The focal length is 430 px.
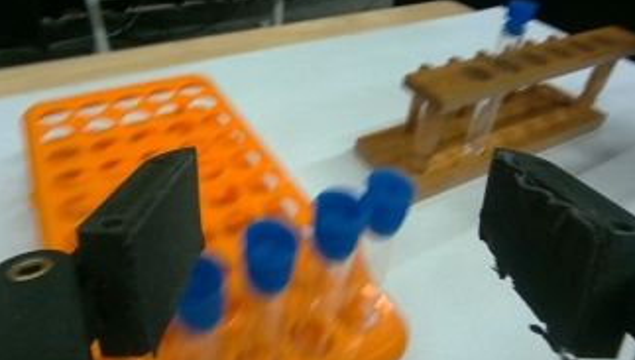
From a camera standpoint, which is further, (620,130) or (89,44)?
(89,44)

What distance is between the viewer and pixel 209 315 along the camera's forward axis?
10.4 centimetres

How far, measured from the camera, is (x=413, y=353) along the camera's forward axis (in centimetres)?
22.2

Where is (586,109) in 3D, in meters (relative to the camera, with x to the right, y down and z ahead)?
(0.248, -0.066, 0.397)

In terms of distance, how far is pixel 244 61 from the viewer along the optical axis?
1.443ft

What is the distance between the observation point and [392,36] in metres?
0.53

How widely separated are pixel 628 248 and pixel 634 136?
1.385 feet

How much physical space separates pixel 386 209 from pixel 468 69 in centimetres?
19.0

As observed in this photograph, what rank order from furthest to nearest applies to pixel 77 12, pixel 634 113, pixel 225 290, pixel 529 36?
pixel 77 12 > pixel 529 36 > pixel 634 113 > pixel 225 290

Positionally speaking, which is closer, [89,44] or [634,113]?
[634,113]

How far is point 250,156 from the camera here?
255mm

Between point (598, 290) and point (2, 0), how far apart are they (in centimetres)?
183.0

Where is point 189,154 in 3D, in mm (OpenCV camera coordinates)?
(-28, -6, 93)

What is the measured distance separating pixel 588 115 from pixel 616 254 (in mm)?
394

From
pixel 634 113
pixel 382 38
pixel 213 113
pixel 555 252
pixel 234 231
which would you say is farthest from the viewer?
pixel 382 38

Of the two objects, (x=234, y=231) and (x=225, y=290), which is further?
(x=234, y=231)

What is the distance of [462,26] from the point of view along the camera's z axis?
577 millimetres

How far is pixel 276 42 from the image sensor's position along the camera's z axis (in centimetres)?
53.2

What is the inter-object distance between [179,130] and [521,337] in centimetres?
22.9

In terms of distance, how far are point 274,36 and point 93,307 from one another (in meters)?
0.52

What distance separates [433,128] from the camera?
11.03 inches

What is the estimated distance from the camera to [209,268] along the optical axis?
94mm

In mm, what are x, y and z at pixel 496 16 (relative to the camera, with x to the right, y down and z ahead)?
(260, -239, 620)
